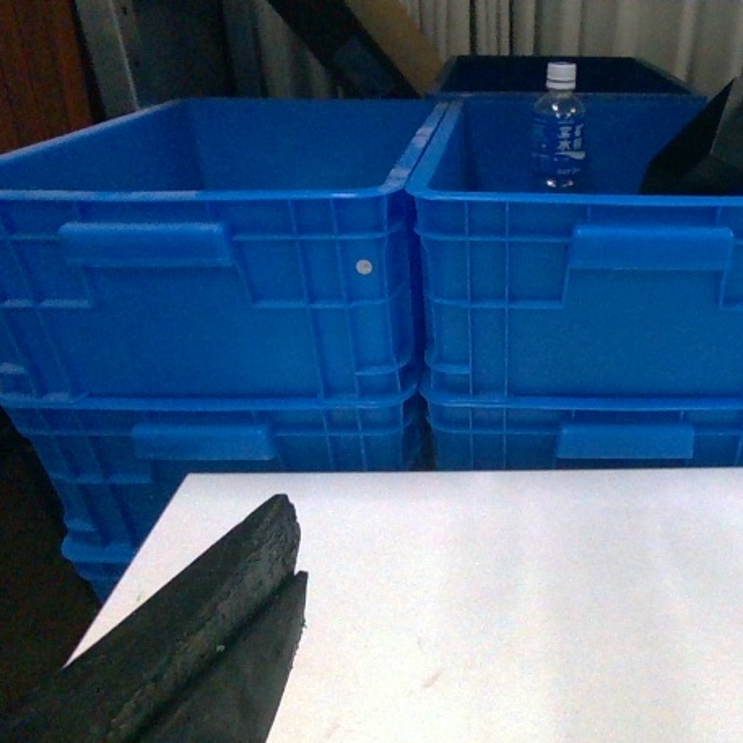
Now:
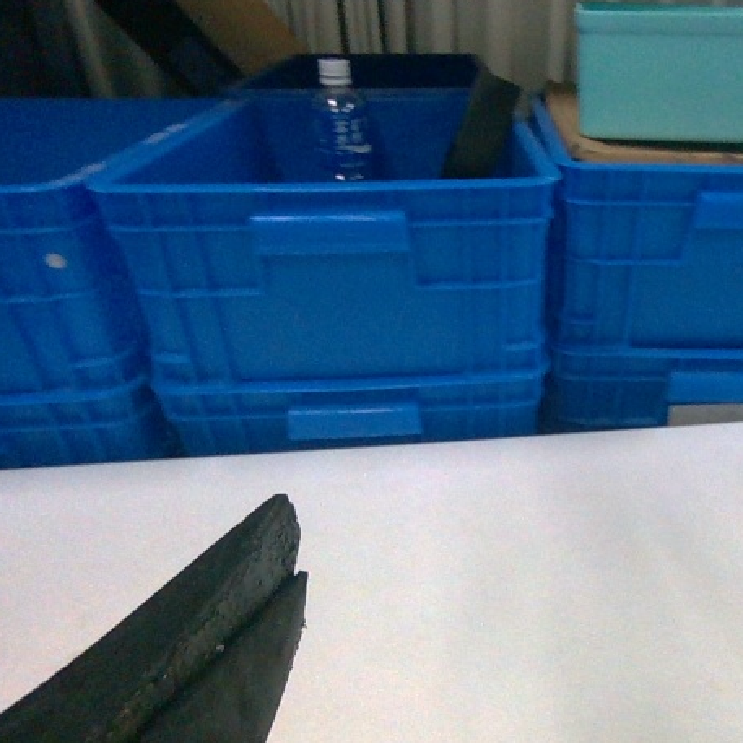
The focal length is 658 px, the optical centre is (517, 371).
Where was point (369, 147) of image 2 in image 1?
[584, 153]
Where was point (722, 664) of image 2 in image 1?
out of view
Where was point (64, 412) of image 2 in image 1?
[338, 419]
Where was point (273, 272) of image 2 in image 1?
[577, 286]
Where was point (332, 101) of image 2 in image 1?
[554, 106]
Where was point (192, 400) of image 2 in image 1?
[462, 413]
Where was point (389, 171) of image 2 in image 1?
[588, 178]
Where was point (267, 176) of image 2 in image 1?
[470, 180]
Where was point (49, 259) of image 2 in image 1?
[359, 265]
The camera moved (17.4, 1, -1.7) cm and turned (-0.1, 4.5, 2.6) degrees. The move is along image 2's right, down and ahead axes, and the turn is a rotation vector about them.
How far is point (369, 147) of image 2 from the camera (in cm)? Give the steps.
In image 1: (584, 153)
Lens distortion: small
With the camera's turn undone = (584, 153) rotated by (0.1, -4.5, -2.6) degrees = (522, 151)
Parallax in x = 522 - 369 = 153 px
Pixels from centre = 522 - 517 = 5 px
Depth = (focal length * move right - pixels from centre * move ahead) / parallax = (658 * 17.4 - 5 * (-1.7)) / 153 = (11449.2 - (-8.5)) / 153 = 11457.7 / 153 = 74.9 cm
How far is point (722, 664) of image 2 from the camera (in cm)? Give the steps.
In image 1: out of view, so can't triangulate
Depth ~ 36.0 cm
